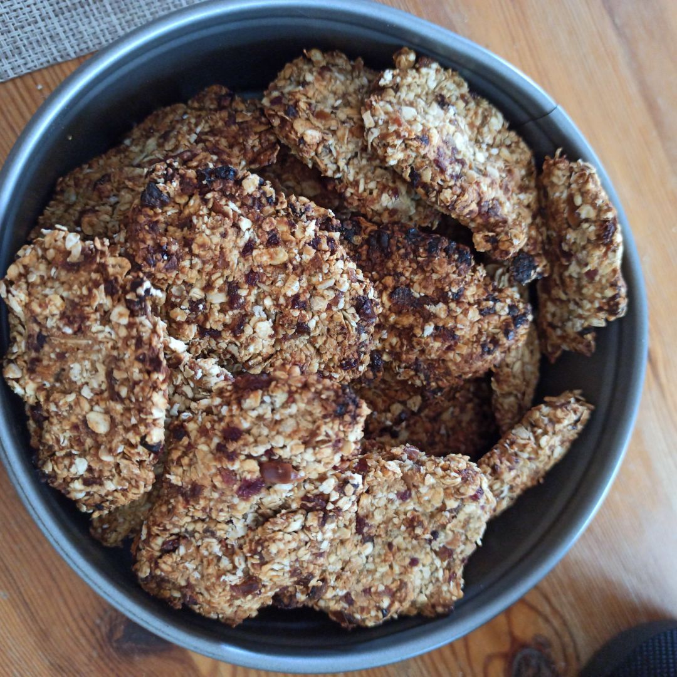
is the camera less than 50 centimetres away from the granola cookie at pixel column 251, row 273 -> yes
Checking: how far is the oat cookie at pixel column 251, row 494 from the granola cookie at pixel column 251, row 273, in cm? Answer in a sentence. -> The distance is about 7.4 centimetres.
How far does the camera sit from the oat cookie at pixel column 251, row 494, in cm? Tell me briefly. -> Approximately 32.6 centimetres.
